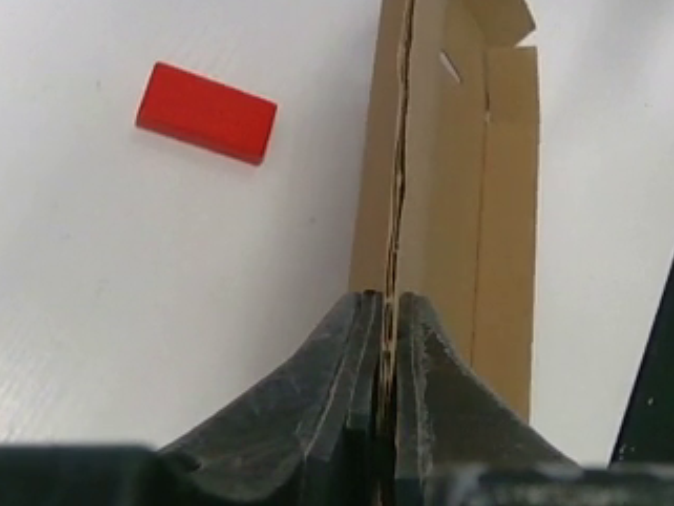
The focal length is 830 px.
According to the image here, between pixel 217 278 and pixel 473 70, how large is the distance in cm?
16.2

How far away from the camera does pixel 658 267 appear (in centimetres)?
45.1

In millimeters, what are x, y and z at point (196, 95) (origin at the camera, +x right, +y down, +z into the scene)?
(-63, -72, 377)

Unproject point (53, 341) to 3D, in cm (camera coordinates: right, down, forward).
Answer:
(-11.2, 3.5, 34.1)

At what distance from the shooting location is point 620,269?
443 millimetres

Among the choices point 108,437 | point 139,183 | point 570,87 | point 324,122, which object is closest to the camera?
point 108,437

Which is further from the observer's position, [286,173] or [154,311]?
[286,173]

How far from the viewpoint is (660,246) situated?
0.456 m

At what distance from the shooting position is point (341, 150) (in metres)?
0.407

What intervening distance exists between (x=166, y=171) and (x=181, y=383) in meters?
0.095

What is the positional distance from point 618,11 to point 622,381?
0.236 metres

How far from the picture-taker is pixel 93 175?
0.365 m

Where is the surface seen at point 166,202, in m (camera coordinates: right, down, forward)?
(-0.075, -0.023, 0.372)

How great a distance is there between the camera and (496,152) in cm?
41.1

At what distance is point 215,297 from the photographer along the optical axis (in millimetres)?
366

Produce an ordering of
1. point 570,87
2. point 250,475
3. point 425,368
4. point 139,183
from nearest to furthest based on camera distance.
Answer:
point 250,475, point 425,368, point 139,183, point 570,87

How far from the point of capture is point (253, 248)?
0.378 meters

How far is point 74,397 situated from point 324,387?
0.864 feet

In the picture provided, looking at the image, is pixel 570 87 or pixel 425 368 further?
pixel 570 87

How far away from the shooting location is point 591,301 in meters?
0.430

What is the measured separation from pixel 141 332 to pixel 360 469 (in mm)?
268

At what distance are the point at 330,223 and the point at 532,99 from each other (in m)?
0.127

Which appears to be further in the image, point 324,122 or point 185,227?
point 324,122
